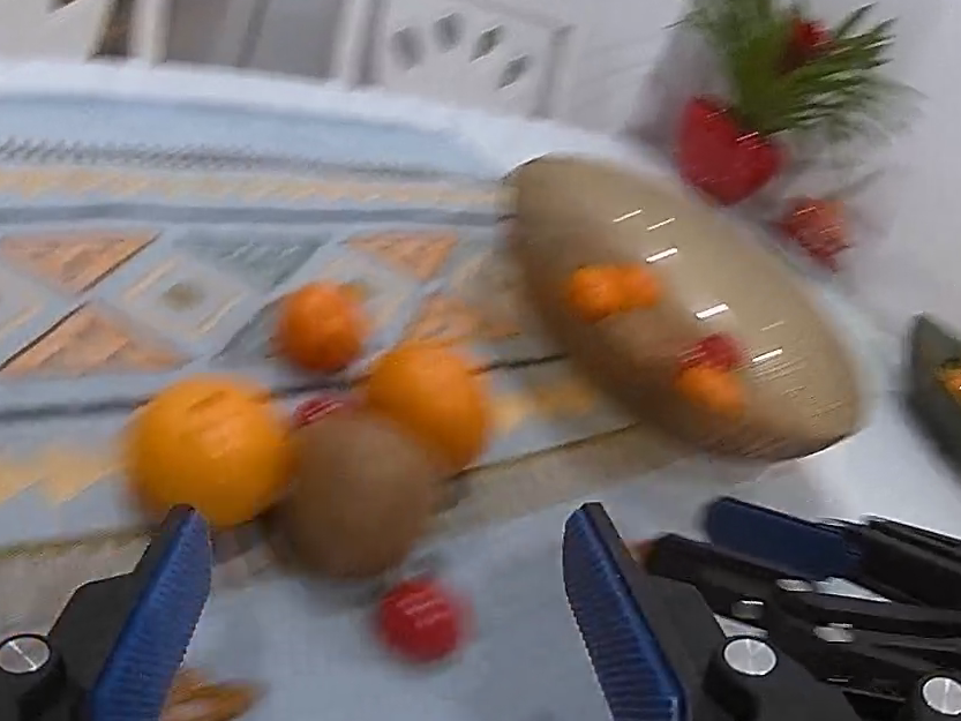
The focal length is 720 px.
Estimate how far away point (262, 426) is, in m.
0.239
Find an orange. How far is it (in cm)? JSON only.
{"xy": [205, 445], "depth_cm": 22.5}
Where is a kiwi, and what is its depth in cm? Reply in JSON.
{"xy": [359, 508], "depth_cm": 22.6}
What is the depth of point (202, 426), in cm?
22.8
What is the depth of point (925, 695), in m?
0.061
